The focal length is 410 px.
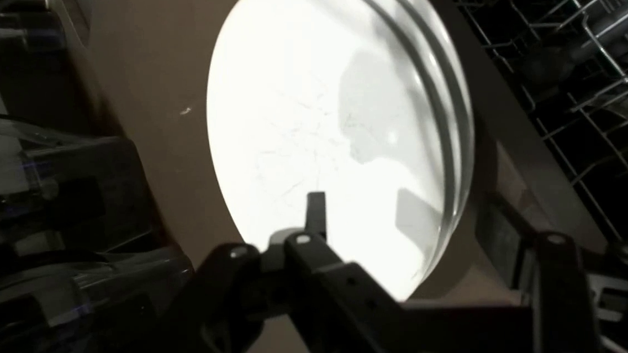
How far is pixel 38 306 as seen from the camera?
463mm

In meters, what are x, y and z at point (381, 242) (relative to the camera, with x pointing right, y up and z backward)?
(0.035, -0.034, -0.209)

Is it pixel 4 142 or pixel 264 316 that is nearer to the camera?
pixel 264 316

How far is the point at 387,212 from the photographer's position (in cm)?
20.1

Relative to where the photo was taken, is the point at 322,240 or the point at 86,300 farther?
the point at 86,300

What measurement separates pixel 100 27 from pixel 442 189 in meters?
0.547

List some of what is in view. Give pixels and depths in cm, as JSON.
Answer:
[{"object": "top plate", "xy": [318, 132], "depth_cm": 22.5}]

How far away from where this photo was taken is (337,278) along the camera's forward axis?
0.096 meters

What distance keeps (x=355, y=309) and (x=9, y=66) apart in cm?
81.5

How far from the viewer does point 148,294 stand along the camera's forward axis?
1.701 feet

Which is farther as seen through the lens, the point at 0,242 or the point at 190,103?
the point at 0,242

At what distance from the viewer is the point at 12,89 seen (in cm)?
68.6

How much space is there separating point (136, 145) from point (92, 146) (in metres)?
0.055

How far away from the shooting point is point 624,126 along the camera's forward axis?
1.311ft

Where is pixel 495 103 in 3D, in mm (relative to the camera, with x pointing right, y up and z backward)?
(90, 37, -197)

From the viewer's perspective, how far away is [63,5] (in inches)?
25.68

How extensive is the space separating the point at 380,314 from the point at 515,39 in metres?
0.465

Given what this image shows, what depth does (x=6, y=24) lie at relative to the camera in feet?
2.131
